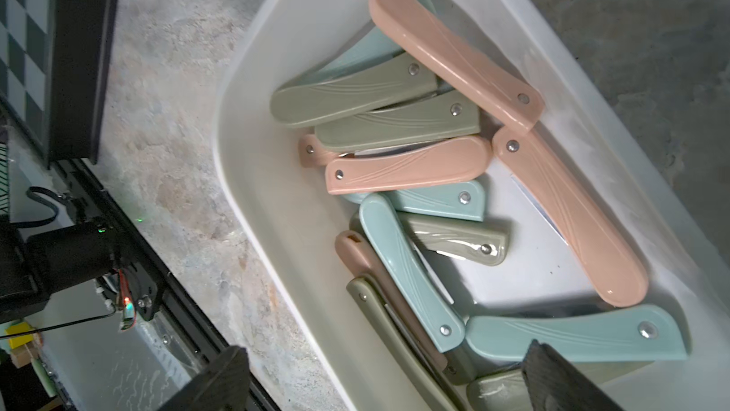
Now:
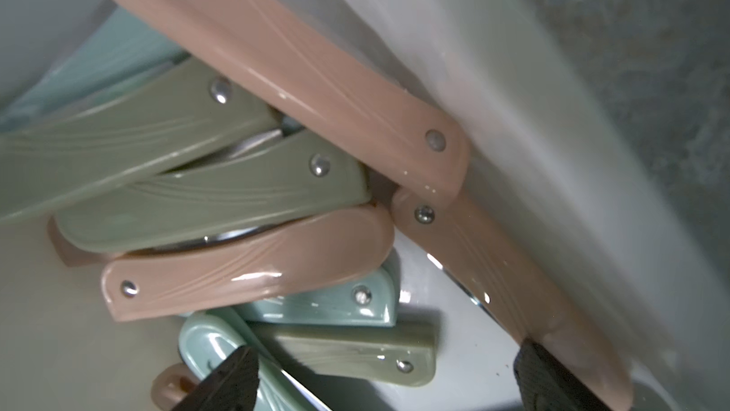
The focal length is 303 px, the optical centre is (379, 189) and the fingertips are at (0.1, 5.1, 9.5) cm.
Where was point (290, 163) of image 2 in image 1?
[440, 107]
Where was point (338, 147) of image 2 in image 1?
[469, 99]
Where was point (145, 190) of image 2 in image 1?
[363, 117]
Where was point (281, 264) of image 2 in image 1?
[424, 167]
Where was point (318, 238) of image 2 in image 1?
[447, 152]
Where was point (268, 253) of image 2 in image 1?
[418, 159]
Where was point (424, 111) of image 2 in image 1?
[518, 84]
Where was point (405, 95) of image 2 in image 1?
[508, 75]
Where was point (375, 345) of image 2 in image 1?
[468, 231]
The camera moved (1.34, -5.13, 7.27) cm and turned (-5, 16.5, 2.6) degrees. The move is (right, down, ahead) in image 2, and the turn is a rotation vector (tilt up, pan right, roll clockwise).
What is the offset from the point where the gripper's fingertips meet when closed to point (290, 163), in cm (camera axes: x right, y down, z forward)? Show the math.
Same point in image 1: (440, 107)
Lens distortion: small, but non-square pixels can throw off triangulation
Depth ≈ 8.2 cm
Right of the camera = (x − centre x) × depth / focal length = (290 − 379) × 8.2 / 303 = -2.4 cm
Down from the camera = (y − centre y) × depth / focal length = (163 − 189) × 8.2 / 303 = -0.7 cm
Offset = (right, down, depth) − fingertips = (-2.4, -0.7, 8.2) − (0.1, 5.1, 9.5) = (-2.5, -5.8, -1.3) cm
Between the fingers? no
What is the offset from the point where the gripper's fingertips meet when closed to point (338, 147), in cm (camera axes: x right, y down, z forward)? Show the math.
Same point in image 1: (469, 99)
Lens distortion: small, but non-square pixels can throw off triangulation
Depth ≈ 8.1 cm
Right of the camera = (x − centre x) × depth / focal length = (338 − 379) × 8.1 / 303 = -1.1 cm
Down from the camera = (y − centre y) × depth / focal length = (147 − 189) × 8.1 / 303 = -1.1 cm
Offset = (right, down, depth) − fingertips = (-1.1, -1.1, 8.1) − (0.1, 5.1, 9.5) = (-1.2, -6.2, -1.4) cm
Between the fingers? no
